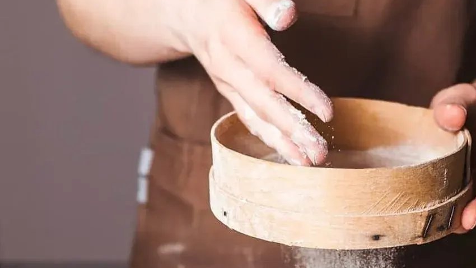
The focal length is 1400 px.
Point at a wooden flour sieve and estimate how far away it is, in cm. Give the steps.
Location: (345, 188)
Opposite edges: (210, 188), (469, 173)
Size in the image = √((469 − 210)² + (188 − 173)²) = 259 px
True size ≈ 19.7 cm
Distance = focal length × true size / size in the image = 1400 × 19.7 / 259 = 106.5 cm
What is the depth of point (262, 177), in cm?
104.9
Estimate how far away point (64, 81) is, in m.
1.520
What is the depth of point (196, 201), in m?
1.407
